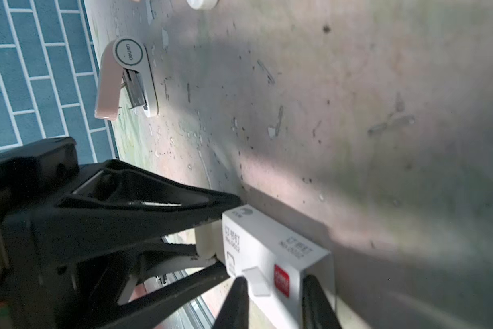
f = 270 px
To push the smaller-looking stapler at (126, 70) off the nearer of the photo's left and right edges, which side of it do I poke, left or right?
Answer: right
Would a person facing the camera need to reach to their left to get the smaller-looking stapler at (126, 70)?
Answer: no
